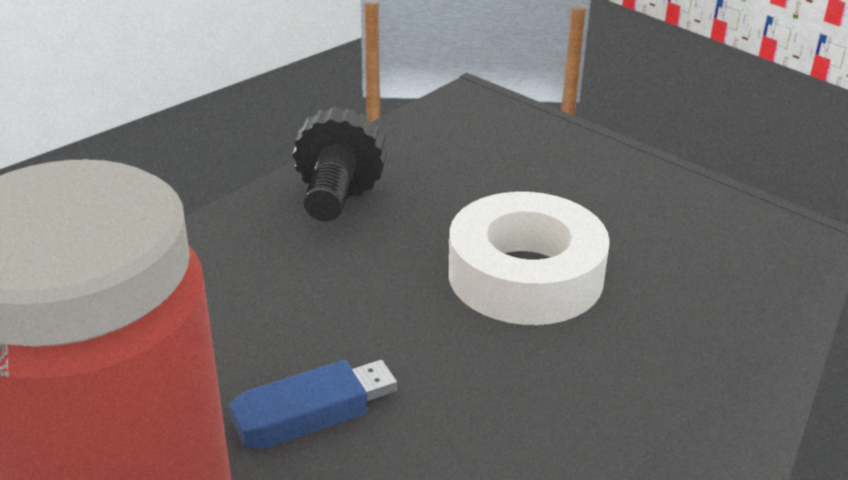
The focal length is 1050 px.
The object referred to as the USB stick is roughly 5 centimeters long.
The width of the USB stick is 2 centimeters.
To grasp the roll of tape, the gripper must open about 6 centimeters.
In terms of distance to the camera, between the USB stick and the bolt the larger belongs to the bolt.
